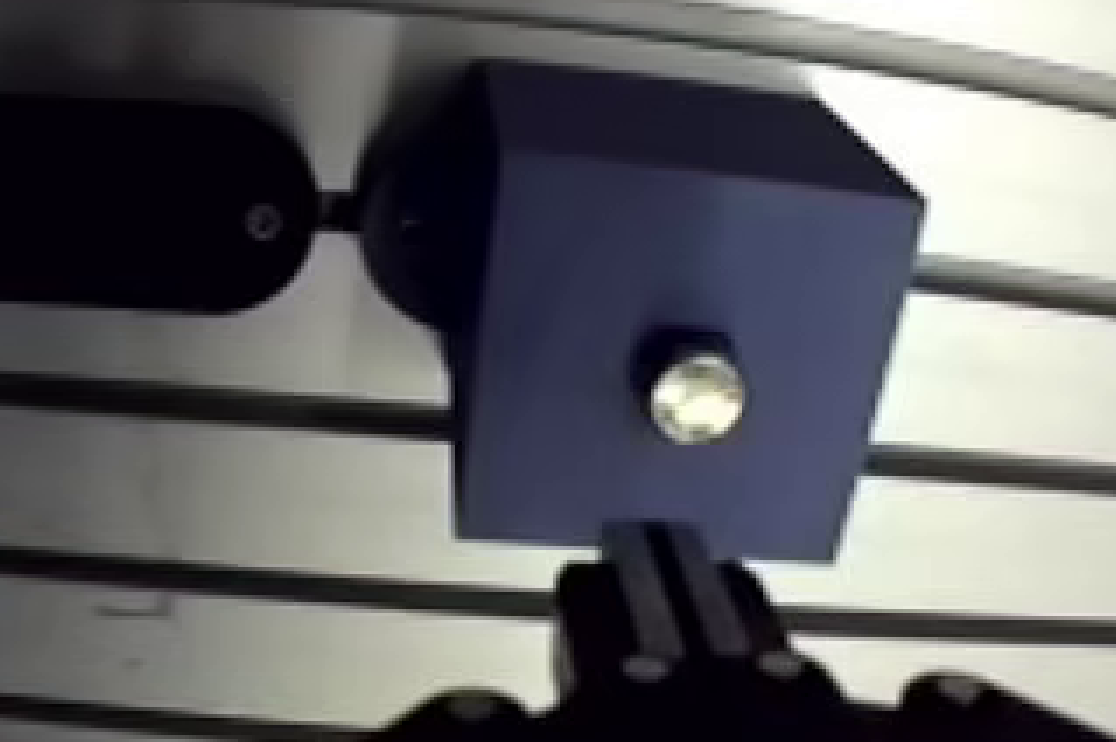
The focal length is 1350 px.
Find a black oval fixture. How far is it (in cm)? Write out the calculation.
Position in the image: (40, 201)
Endpoints: (81, 307), (91, 98)
Size in the image = sqrt((91 - 81)^2 + (307 - 98)^2) = 209 px
Physical size: about 4.6 cm
Distance from the camera = focal length * physical size / size in the image = 1350 * 4.6 / 209 = 29.7 cm
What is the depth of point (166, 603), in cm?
34.2
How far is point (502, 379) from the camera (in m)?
0.231
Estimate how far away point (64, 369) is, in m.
0.309
